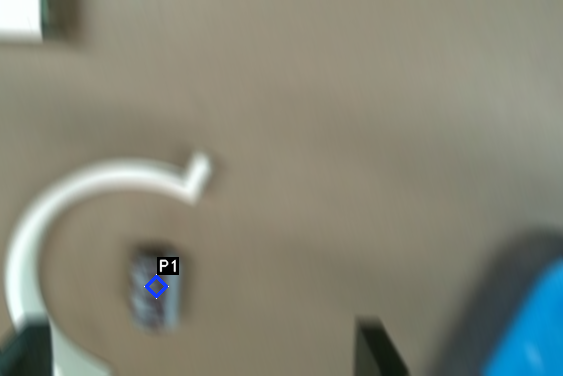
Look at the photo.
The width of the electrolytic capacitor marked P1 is 3cm.
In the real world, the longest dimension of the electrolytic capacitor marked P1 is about 5cm.
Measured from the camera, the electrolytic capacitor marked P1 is 32cm away.
